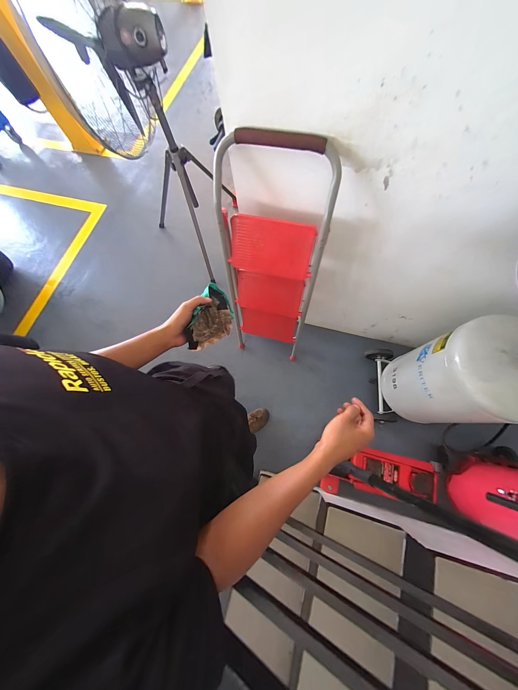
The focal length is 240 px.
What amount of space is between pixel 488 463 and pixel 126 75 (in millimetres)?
2352

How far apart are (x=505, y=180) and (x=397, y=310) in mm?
675

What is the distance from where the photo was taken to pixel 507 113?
0.510 meters

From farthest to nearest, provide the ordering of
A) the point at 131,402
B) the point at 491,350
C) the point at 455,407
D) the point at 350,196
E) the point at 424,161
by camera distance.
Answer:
the point at 455,407, the point at 491,350, the point at 350,196, the point at 424,161, the point at 131,402

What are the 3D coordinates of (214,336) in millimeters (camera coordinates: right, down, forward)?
(-117, -22, 625)

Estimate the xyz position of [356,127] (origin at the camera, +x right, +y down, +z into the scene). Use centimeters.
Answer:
(24.0, -53.5, 58.7)

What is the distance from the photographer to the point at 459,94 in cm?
49.9

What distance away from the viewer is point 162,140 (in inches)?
78.26

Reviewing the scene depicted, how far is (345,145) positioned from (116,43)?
956mm

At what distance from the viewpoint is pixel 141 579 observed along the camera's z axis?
18.5 cm

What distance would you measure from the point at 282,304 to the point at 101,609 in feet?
3.428

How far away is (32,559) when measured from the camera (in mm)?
146

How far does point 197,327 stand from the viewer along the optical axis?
1.943 ft

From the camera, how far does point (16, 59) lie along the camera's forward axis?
5.215 feet

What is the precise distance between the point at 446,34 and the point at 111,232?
2.222m

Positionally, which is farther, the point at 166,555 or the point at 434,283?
the point at 434,283

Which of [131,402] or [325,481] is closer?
[131,402]

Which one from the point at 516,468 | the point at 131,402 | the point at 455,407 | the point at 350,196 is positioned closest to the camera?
the point at 131,402

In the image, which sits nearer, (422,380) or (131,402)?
(131,402)

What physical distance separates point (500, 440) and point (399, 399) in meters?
0.522

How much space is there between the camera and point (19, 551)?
0.471 feet

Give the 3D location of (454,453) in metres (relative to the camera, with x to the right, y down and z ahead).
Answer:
(1.052, 0.584, 1.284)

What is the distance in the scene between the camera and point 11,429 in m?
0.168
